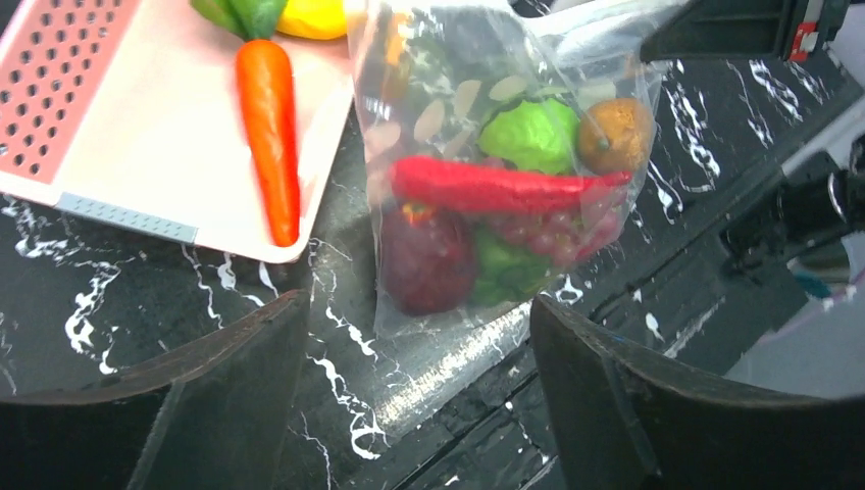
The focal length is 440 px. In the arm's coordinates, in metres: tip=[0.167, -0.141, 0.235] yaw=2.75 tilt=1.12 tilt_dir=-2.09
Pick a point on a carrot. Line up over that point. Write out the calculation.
Carrot: pixel (270, 133)
Going straight down, the gripper lands at: (354, 329)
Gap right in the image ≈ -0.073 m
Gap up in the image ≈ 0.147 m
Image right, in the arm's axes = (cos(yaw), sin(yaw)) = (cos(2.75), sin(2.75)) = (-0.924, 0.382)
Image up, in the arm's axes = (-sin(yaw), cos(yaw)) = (-0.382, -0.924)
Move = gap right × image right + gap up × image up = -0.073 × (-0.924, 0.382) + 0.147 × (-0.382, -0.924) = (0.011, -0.164) m
New position = tip + move = (0.167, -0.141) + (0.011, -0.164) = (0.178, -0.305) m
Distance to move = √(0.011² + (-0.164)²) = 0.164 m
Lined up before moving (within 0.02 m)? 0.164 ≥ 0.02, so no
